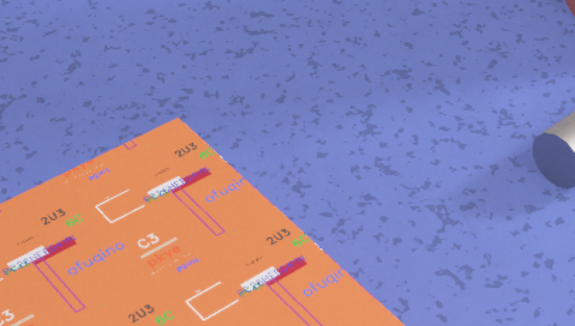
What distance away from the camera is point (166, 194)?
0.49 metres

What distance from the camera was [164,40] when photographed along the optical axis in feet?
2.14

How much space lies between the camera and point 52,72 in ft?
2.09

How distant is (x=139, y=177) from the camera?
0.50 metres

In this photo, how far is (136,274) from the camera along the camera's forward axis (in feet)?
1.51

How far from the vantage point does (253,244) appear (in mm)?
471

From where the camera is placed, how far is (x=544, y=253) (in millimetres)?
548

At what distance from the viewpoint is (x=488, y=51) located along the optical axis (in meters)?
0.65

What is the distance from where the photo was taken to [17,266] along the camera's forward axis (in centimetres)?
46.4

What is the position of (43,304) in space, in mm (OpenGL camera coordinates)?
(-82, -47, -452)
